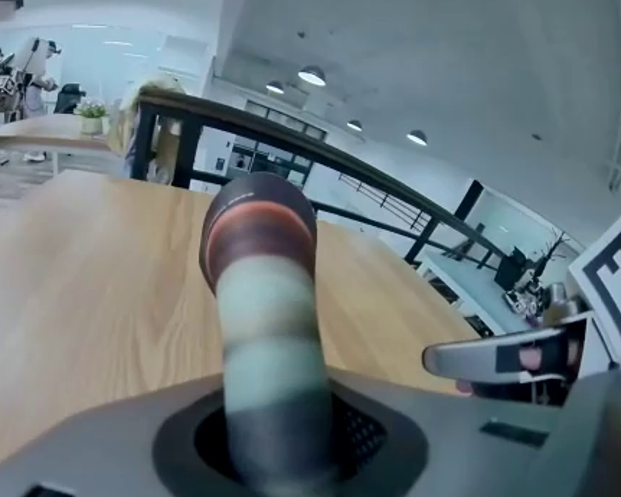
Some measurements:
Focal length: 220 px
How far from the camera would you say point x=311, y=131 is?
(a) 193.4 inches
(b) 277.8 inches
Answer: b
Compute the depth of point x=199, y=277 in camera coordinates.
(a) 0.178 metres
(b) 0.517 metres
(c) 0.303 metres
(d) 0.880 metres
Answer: c
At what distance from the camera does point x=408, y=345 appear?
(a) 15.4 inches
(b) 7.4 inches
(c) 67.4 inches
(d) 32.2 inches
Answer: a
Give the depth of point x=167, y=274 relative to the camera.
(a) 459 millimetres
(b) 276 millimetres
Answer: b
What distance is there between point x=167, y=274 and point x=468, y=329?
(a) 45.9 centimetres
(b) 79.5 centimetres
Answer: b
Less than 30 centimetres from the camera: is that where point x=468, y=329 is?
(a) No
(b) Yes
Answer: a
